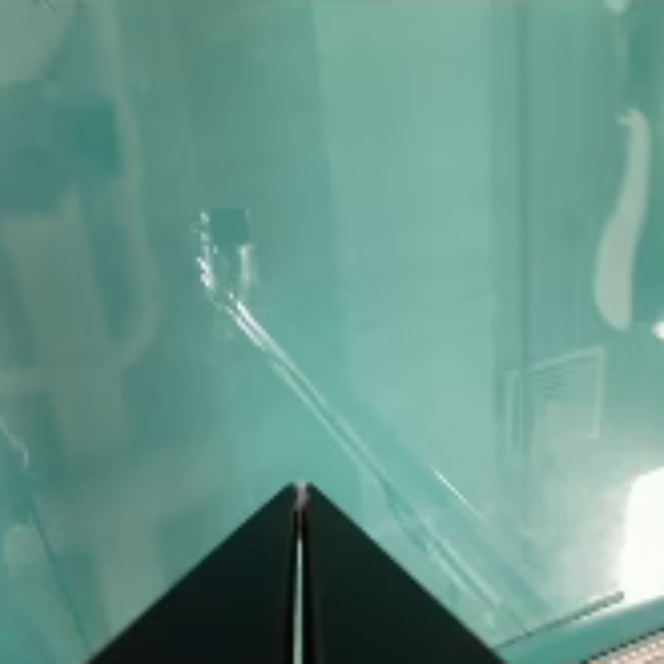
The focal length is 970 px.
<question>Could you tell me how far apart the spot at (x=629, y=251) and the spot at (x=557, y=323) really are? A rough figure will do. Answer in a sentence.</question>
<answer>The spot at (x=629, y=251) and the spot at (x=557, y=323) sit about 4 centimeters from each other.</answer>
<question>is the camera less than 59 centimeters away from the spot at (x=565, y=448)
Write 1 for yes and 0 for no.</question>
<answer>1</answer>
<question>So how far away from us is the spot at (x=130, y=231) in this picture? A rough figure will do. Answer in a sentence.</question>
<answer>From where the picture was taken, the spot at (x=130, y=231) is about 27 centimeters away.</answer>
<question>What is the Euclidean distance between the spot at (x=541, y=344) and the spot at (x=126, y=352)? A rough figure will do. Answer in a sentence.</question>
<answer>The spot at (x=541, y=344) and the spot at (x=126, y=352) sit about 15 centimeters from each other.</answer>
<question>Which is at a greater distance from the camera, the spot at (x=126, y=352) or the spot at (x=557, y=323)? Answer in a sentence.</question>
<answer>Between the spot at (x=126, y=352) and the spot at (x=557, y=323), the object deeper in the scene is the spot at (x=557, y=323).</answer>
